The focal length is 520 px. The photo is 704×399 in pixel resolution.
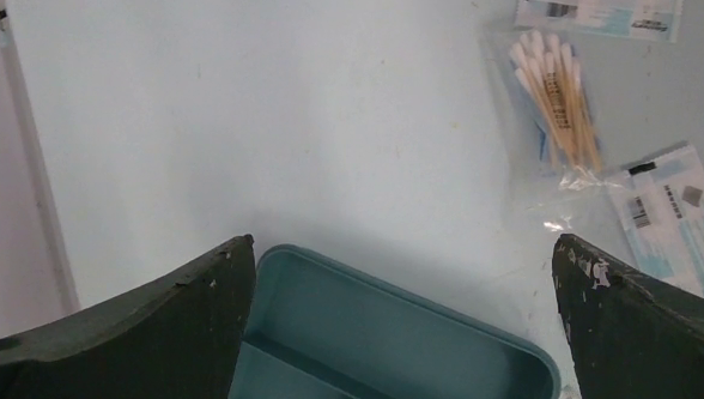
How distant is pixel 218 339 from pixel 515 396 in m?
0.270

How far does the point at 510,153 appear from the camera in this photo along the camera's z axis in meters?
0.340

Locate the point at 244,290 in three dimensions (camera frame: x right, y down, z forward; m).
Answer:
(-0.028, 0.024, 0.144)

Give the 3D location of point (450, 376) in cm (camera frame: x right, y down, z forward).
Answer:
(6.8, 12.1, 34.9)

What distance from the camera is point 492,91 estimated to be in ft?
1.132

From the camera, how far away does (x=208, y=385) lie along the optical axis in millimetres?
120

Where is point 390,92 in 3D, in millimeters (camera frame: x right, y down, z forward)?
(29, -77, 369)

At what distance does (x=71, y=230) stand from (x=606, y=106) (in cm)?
43.5

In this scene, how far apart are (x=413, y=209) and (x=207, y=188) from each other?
0.166m

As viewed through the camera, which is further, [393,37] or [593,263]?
[393,37]

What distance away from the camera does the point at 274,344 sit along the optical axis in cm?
39.0

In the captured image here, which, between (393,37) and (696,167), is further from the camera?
(393,37)

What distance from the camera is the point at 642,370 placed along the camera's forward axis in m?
0.089

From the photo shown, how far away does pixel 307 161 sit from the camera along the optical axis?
1.281 feet

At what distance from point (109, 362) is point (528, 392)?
308mm

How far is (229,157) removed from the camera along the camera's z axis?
16.22 inches

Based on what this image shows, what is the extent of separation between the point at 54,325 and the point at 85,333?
1.1 cm

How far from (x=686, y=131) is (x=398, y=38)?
204 mm

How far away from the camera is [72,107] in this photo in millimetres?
464

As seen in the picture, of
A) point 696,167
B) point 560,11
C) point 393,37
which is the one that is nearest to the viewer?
point 696,167

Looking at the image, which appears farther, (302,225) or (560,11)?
(302,225)

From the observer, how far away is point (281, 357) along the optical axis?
0.374m

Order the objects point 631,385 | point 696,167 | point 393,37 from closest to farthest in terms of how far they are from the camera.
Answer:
point 631,385 → point 696,167 → point 393,37
